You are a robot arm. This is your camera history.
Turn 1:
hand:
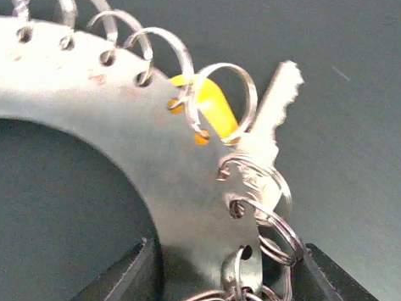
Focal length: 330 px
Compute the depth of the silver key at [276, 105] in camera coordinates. Around 10.1 centimeters
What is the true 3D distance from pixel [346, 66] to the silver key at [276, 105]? Around 2.8 centimeters
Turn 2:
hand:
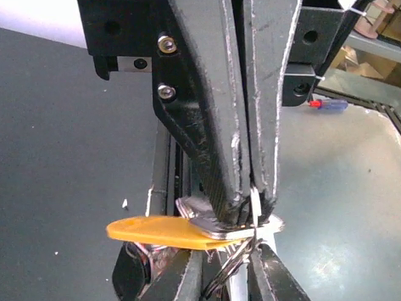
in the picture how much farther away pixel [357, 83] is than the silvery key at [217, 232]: Around 267.1 centimeters
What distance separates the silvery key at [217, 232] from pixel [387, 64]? Around 342.4 centimeters
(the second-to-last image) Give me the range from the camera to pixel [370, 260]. Around 10.1 centimeters
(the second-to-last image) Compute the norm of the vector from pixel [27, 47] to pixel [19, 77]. Around 0.8 centimeters
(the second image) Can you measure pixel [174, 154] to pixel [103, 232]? Around 16.5 centimeters
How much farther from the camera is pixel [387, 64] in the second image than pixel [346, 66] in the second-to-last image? 282.6 centimeters
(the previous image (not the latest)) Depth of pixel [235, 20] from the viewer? Around 10.4 centimeters
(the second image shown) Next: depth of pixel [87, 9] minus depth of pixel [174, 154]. Around -39.4 centimeters
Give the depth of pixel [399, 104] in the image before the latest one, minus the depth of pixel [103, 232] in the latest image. -28.9 centimeters
